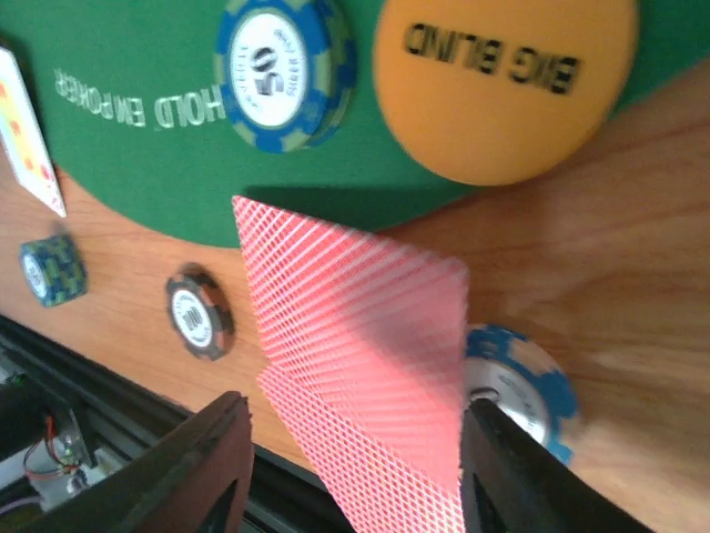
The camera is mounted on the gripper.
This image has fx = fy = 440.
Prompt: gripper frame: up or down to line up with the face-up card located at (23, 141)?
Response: Move up.

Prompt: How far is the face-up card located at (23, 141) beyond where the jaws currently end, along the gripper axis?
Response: It's 171 millimetres.

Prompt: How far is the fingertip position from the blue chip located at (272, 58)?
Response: 87 millimetres, roughly.

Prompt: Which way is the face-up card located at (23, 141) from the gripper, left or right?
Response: Left, that's it.

